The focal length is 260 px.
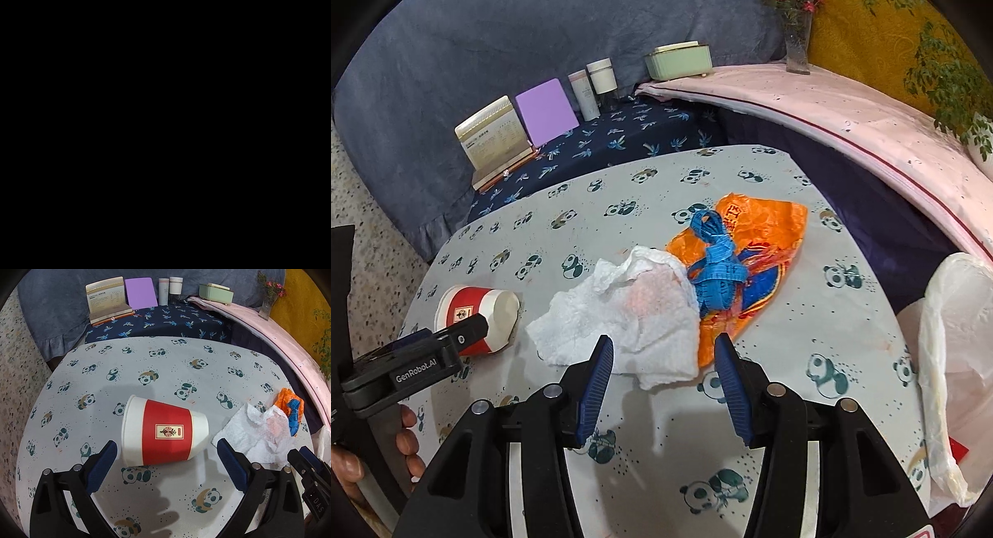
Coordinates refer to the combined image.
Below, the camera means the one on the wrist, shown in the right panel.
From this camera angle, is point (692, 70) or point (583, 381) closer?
point (583, 381)

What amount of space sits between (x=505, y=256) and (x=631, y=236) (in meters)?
0.177

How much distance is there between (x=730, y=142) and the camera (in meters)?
0.656

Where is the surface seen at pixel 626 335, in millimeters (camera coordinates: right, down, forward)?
(-24, 36, 159)

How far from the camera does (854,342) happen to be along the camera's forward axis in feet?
0.438

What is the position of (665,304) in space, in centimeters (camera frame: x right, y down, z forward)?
(0.1, 1.6, 15.8)

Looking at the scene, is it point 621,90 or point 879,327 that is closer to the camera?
point 879,327

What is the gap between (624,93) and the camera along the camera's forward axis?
732 mm

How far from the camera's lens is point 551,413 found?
6.5 centimetres

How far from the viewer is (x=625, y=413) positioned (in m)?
0.144

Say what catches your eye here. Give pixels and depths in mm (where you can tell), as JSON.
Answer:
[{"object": "pink-covered ledge", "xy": [848, 121], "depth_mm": 247}, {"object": "orange wrapper", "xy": [761, 231], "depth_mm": 188}, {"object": "blue tape measure", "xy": [715, 265], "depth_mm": 155}, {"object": "crumpled white tissue", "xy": [629, 306], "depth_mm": 173}, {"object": "white bag", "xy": [952, 331]}, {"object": "cup", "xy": [475, 310]}]

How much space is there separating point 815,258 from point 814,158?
16.09 inches

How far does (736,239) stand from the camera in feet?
0.613

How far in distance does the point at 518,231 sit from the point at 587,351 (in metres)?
0.237

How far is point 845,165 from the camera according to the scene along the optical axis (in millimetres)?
365

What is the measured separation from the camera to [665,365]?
0.441 ft

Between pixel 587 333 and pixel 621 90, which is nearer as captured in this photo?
pixel 587 333

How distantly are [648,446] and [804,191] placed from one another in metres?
0.277
